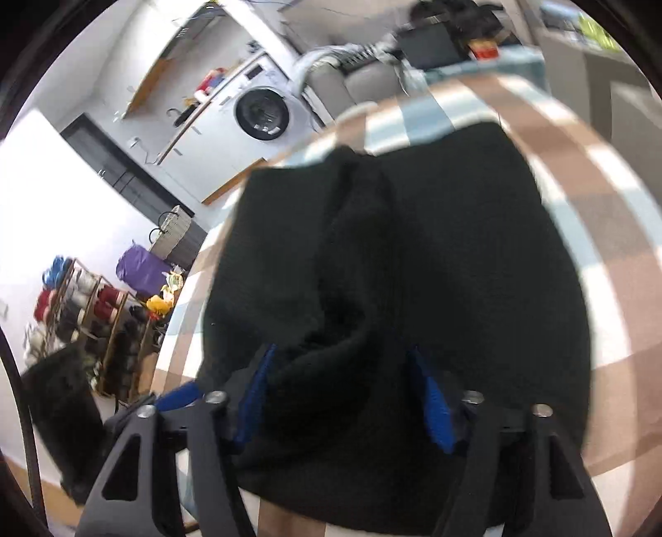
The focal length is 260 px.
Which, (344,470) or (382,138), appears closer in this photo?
(344,470)

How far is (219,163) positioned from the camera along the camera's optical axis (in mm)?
2631

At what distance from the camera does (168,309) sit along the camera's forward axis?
937mm

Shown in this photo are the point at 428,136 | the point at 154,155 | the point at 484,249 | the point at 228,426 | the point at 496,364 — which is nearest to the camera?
the point at 228,426

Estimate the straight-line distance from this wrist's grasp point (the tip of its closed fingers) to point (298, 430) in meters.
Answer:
0.06

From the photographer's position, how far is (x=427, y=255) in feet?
0.57

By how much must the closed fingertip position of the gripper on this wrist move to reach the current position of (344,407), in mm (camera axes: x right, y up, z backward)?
(2, -35, -5)

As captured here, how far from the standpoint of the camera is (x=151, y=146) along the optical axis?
2615 mm

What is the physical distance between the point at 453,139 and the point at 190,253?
1.85 metres

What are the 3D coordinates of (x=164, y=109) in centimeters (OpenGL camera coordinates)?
(-266.7, 269.6, -244.1)

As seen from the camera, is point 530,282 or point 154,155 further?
point 154,155

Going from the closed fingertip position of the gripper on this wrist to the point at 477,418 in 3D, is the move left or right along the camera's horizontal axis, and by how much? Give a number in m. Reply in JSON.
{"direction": "right", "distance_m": 0.042}

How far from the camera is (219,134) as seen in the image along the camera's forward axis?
7.411 ft

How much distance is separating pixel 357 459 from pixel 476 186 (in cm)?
22.1

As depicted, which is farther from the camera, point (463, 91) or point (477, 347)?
point (463, 91)

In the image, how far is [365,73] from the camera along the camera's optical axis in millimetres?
1351

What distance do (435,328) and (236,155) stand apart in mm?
3086

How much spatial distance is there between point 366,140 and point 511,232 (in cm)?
32.5

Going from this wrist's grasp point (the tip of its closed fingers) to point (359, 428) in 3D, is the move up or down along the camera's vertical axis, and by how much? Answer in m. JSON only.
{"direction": "down", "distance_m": 0.044}

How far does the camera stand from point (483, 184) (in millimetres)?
179

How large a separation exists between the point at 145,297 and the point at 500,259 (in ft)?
6.73

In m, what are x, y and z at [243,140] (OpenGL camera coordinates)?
(-1.043, 1.584, -2.296)

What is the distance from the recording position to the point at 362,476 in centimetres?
11.2

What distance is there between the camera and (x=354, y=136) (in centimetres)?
41.5

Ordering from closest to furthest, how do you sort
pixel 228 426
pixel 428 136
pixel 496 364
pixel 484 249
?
1. pixel 228 426
2. pixel 496 364
3. pixel 484 249
4. pixel 428 136

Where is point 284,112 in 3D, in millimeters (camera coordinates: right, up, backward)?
(-493, 1553, -1851)

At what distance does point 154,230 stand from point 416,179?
2.55 metres
